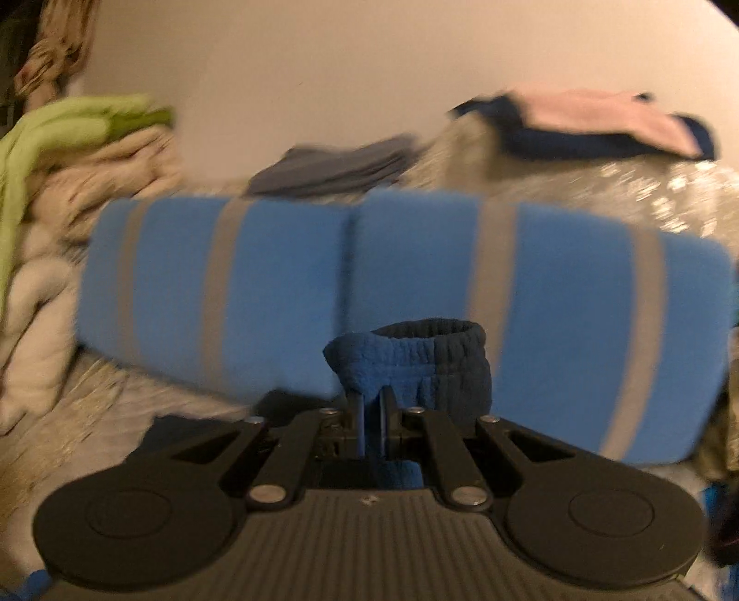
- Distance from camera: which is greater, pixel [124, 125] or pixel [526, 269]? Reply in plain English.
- It's pixel [124, 125].
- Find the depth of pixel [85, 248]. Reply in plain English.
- Around 51.6 centimetres.
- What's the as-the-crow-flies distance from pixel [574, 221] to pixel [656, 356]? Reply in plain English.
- About 18.9 centimetres, straight-line.
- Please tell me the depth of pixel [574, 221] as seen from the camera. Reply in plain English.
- Roughly 34.1 centimetres from the viewpoint.
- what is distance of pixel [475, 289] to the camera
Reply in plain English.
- It's 36.4 centimetres away.
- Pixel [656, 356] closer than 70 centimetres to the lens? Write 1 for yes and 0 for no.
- 1
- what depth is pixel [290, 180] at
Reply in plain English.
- Approximately 52.6 centimetres.
